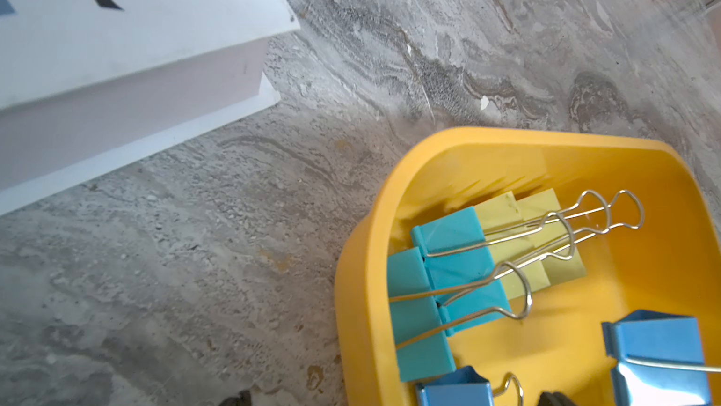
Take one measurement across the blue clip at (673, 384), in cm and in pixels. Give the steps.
Physical size ≈ 3.5 cm
Opposite edges: (614, 395), (707, 379)
Size in pixels = √((707 − 614)² + (395 − 379)²) = 94 px
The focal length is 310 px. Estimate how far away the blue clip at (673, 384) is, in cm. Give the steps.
Depth = focal length × physical size ÷ size in pixels = 310 × 3.5 ÷ 94 = 11.5 cm
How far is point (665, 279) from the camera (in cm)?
21.0
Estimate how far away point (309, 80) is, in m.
0.150
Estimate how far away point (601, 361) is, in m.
0.208
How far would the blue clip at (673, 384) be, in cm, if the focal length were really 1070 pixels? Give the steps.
Depth = focal length × physical size ÷ size in pixels = 1070 × 3.5 ÷ 94 = 39.8 cm
